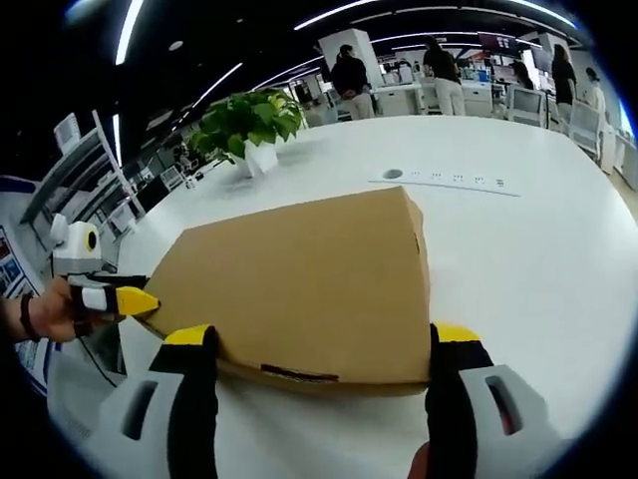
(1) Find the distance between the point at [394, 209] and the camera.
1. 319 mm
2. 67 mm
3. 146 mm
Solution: 3
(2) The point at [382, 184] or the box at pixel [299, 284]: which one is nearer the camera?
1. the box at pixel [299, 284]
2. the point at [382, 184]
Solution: 1
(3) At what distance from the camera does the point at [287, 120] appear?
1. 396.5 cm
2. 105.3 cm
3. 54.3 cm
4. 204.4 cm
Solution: 3
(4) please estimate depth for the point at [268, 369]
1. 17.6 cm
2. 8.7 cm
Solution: 2
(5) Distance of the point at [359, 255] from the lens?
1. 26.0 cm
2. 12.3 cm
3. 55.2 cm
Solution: 2
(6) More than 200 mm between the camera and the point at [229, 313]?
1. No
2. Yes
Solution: 1
